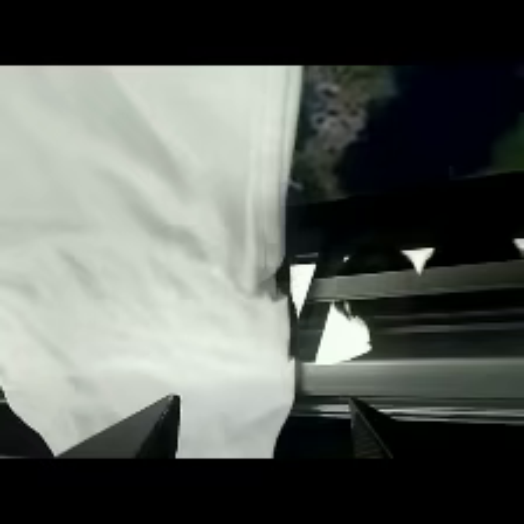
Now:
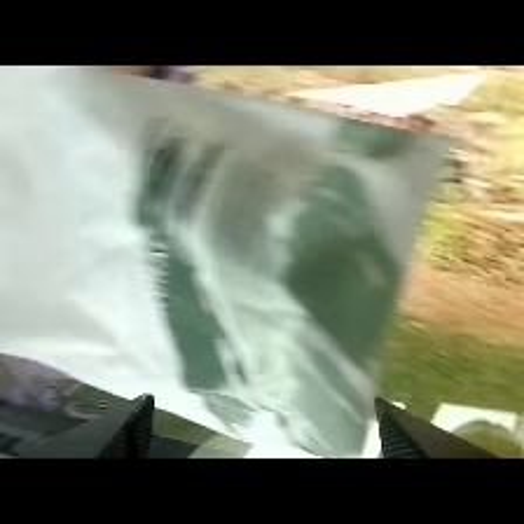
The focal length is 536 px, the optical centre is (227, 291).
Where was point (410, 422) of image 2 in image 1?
on the gripper
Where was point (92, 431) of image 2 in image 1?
on the gripper
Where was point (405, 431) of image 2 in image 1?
on the gripper
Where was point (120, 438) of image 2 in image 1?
on the gripper
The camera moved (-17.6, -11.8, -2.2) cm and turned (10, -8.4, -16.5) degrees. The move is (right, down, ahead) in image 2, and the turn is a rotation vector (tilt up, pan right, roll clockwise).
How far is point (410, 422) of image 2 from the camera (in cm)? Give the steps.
In image 1: it moves with the camera, so can't triangulate
Depth: about 13.6 cm
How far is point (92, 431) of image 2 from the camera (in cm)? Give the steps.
In image 1: it moves with the camera, so can't triangulate
Depth: about 13.1 cm
